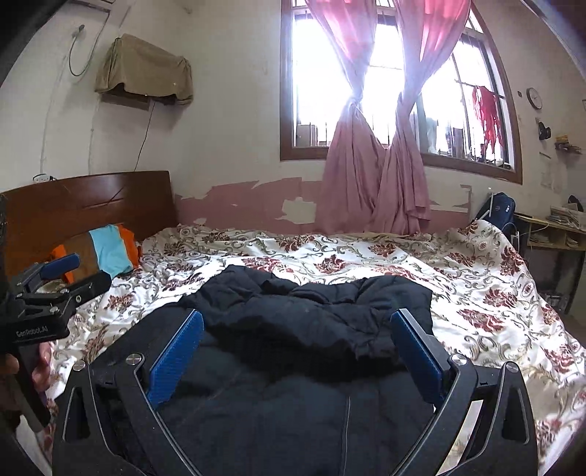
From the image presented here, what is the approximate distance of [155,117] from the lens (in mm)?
1371

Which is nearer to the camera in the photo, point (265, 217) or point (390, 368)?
point (390, 368)

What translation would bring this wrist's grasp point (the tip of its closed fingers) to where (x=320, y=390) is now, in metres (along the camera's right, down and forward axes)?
(0.034, 0.167, 0.153)

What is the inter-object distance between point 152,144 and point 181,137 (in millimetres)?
254

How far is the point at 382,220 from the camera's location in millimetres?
1268

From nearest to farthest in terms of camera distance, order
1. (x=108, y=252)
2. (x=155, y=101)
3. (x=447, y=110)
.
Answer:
1. (x=108, y=252)
2. (x=447, y=110)
3. (x=155, y=101)

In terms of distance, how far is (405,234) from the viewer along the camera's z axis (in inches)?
48.45

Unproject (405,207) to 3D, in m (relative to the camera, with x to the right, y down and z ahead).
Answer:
(0.628, -0.247, 1.195)

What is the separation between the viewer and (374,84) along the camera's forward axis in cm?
113.0

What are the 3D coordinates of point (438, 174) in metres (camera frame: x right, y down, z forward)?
(0.886, -0.471, 1.166)

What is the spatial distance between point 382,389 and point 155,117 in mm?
2136

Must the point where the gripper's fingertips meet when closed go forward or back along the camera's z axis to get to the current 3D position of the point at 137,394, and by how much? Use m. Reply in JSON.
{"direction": "back", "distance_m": 0.082}

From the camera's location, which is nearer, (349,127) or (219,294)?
(219,294)

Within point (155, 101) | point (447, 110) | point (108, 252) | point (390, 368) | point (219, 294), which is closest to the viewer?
point (390, 368)

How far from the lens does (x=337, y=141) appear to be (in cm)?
124.7

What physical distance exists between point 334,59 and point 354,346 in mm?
1681

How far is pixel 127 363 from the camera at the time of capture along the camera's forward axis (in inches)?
2.33

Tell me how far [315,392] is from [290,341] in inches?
3.80

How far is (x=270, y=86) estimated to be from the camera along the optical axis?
1.272 metres

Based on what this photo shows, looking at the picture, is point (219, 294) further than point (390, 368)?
Yes

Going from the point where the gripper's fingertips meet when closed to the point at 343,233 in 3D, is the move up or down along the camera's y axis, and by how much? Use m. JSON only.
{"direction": "up", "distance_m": 0.132}

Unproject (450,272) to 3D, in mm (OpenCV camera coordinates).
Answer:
(676, 102, 828)

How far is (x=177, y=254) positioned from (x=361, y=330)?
1127 mm

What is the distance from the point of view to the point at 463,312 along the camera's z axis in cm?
47.9

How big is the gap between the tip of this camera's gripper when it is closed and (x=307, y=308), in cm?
27.7

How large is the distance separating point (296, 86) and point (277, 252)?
3.756ft

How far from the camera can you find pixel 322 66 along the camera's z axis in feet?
3.852
